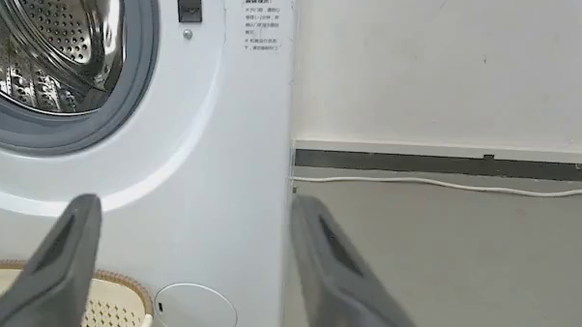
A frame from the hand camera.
camera range to point (25, 241) = 57.4 centimetres.
point (449, 23) depth from viewpoint = 96.1 centimetres.
additional distance point (396, 141) beyond point (119, 192) = 54.8 centimetres.
camera depth of point (566, 71) = 99.9 centimetres.
